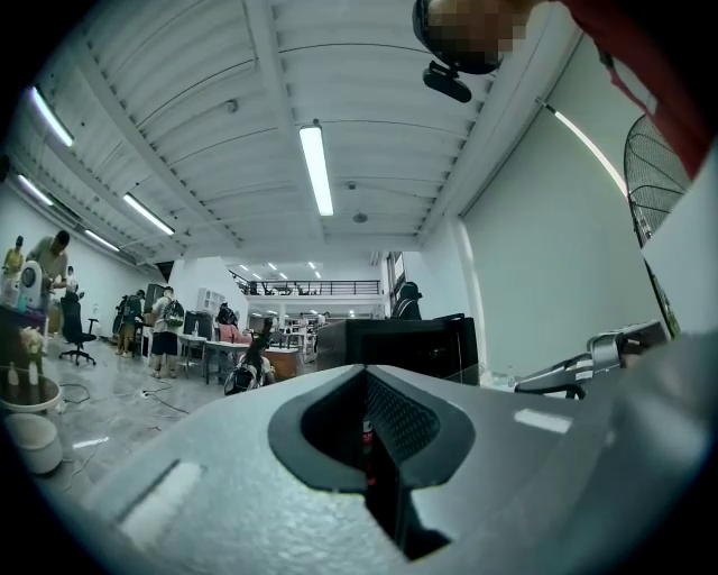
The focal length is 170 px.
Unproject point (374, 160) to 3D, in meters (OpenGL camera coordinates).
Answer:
(0.154, 1.477, -1.757)

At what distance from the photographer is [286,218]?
9.068 ft

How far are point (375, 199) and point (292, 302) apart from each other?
3871mm

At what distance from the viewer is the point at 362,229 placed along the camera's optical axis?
316.3cm

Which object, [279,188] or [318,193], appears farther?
[279,188]

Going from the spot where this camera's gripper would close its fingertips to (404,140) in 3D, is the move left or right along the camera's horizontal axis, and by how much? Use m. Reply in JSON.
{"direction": "right", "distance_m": 0.466}

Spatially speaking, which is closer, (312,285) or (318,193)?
(318,193)

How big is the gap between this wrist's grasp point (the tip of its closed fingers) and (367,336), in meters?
0.28

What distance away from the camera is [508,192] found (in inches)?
51.79

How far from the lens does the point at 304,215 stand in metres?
2.70

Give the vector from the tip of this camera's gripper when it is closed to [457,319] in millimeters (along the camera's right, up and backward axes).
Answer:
(309, -66, -401)

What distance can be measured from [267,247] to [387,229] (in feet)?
8.37

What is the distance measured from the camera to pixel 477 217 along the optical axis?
74.47 inches

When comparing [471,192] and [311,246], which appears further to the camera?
[311,246]

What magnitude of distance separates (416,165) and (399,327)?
86.14 inches

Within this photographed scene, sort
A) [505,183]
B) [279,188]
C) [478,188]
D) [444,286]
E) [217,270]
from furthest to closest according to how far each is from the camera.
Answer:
[217,270]
[444,286]
[279,188]
[478,188]
[505,183]

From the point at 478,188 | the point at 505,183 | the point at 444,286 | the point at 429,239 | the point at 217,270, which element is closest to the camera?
the point at 505,183

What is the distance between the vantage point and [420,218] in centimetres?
282.0

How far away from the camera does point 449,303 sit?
2.30m

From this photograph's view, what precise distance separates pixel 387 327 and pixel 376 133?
197.7 cm

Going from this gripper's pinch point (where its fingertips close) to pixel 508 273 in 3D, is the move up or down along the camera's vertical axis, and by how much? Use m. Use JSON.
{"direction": "up", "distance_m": 0.159}

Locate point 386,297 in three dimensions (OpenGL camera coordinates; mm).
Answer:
(740, -394, -4910)

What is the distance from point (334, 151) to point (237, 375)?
282.6 cm

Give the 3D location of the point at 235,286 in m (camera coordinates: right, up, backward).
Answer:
(-4.146, -0.110, -4.818)

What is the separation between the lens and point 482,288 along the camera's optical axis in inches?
72.54

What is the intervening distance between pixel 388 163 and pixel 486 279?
184.3 cm

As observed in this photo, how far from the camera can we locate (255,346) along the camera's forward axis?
1.68 metres
